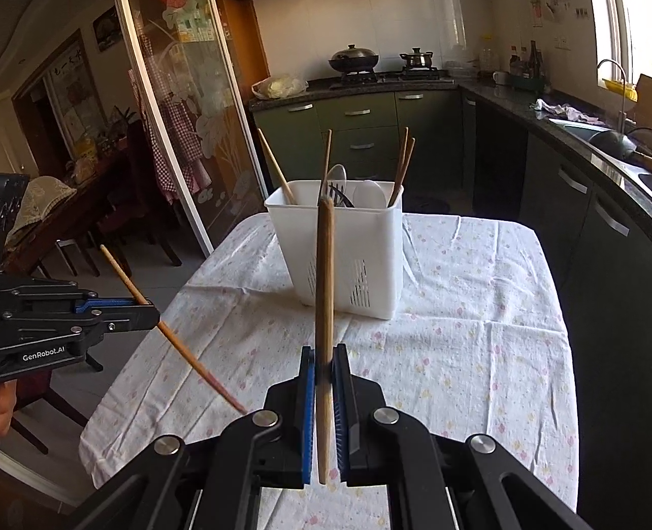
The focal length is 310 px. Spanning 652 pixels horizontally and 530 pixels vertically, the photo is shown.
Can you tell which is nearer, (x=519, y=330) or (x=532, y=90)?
(x=519, y=330)

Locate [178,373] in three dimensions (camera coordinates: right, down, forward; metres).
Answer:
(-0.193, 0.140, 0.362)

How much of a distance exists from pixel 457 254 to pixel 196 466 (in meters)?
0.461

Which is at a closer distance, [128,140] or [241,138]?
[128,140]

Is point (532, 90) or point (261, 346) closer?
point (261, 346)

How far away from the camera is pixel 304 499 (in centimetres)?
22.4

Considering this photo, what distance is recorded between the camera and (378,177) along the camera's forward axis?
1.948 meters

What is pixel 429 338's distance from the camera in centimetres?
33.9

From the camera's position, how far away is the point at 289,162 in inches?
76.88

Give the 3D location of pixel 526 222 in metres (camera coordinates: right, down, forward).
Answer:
(0.720, -0.162, 0.955)

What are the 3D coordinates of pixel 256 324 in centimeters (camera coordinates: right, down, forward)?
(-9.4, 7.9, 40.9)

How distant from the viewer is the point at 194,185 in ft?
4.113

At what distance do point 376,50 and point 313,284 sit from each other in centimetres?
217.0

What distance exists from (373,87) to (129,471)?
6.184 ft

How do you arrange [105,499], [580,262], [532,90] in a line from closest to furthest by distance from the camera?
[105,499], [580,262], [532,90]

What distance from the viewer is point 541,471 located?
0.190 m

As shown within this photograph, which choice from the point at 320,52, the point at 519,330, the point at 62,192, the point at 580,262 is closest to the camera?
the point at 519,330

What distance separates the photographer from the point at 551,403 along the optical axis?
241 mm

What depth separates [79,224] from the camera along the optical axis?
1814 millimetres

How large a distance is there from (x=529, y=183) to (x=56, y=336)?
1.179 metres

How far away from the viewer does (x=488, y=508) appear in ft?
0.141

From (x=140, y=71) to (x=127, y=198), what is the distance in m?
1.269

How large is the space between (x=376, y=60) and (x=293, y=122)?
0.666 metres
